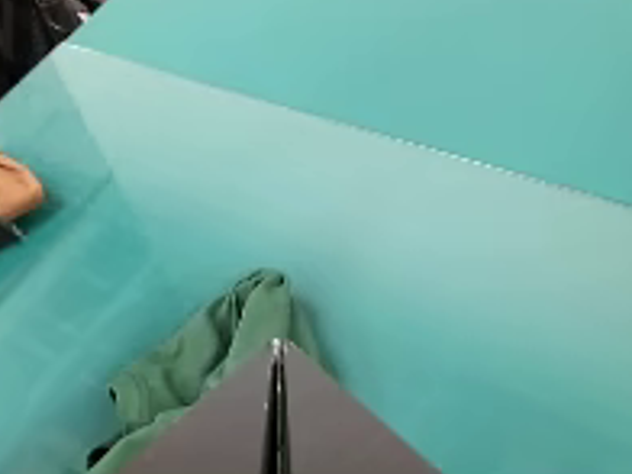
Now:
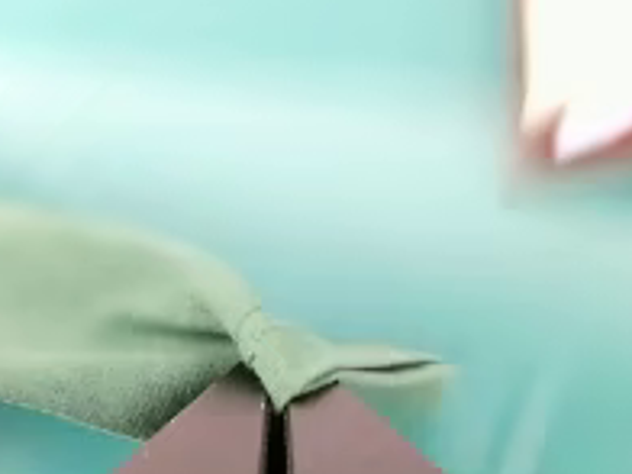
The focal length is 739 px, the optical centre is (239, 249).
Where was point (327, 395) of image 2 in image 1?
on the gripper
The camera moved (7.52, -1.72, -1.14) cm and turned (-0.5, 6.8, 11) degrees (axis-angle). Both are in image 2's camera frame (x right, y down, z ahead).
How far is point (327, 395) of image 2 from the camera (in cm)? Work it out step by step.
Match in image 1: it moves with the camera, so can't triangulate
Estimated depth: about 14.4 cm
